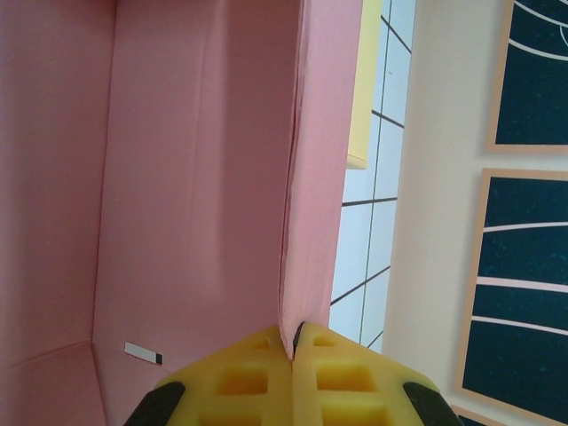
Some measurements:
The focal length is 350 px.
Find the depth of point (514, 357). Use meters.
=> Roughly 0.470 m from the viewpoint.
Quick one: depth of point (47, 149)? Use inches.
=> Its depth is about 4.8 in.
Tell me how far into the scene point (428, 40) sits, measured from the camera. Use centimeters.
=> Approximately 49.4 cm.
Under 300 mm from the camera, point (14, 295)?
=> Yes.
